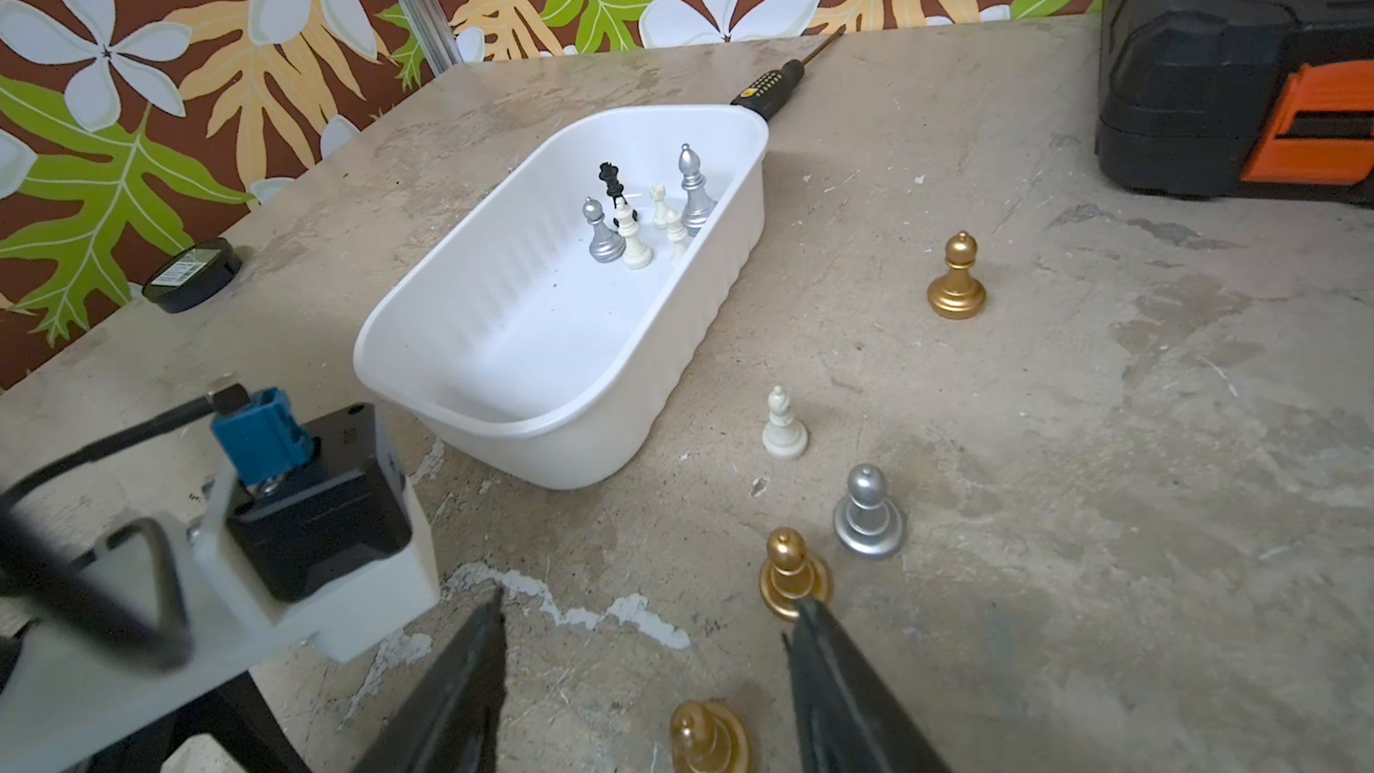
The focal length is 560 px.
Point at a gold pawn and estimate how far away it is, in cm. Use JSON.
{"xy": [708, 751], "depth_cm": 17.1}
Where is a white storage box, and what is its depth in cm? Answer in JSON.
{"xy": [524, 354], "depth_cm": 34.1}
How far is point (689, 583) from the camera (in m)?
0.224
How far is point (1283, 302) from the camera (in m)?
0.234
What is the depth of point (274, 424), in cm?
12.2
